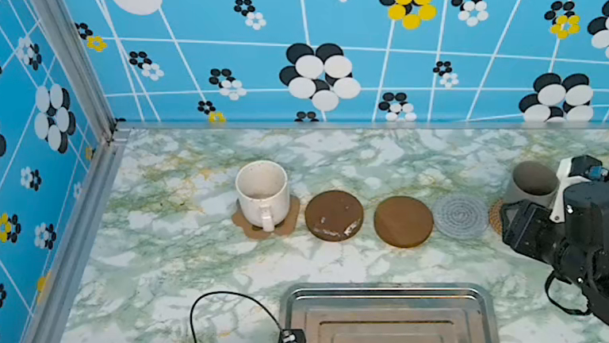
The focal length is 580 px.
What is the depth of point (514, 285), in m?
0.996
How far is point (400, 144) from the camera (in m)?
1.202
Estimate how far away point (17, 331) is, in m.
0.997
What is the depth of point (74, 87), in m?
1.147
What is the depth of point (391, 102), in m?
1.232
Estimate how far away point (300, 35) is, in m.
1.113
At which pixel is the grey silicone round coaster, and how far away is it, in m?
(459, 216), 1.076 m
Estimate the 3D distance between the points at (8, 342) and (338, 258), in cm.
54.9
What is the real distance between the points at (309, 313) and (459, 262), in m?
0.278
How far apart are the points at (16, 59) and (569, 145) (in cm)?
103.9
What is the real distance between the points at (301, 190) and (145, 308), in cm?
34.6
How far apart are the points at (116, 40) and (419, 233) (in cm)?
67.6
